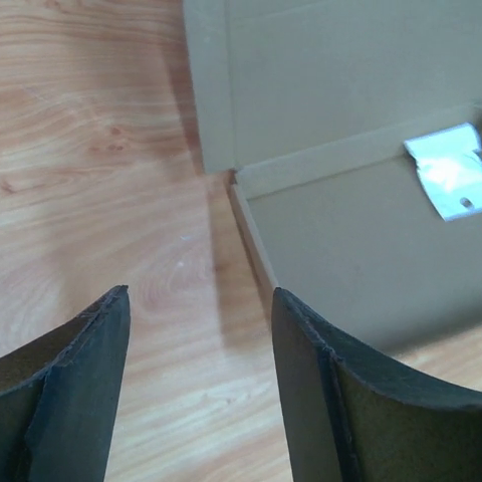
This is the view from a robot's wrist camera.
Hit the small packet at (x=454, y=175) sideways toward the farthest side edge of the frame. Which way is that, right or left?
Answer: Left
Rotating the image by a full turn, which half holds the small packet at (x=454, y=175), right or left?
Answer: Right
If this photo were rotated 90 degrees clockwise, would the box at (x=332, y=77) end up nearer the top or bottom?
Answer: Bottom
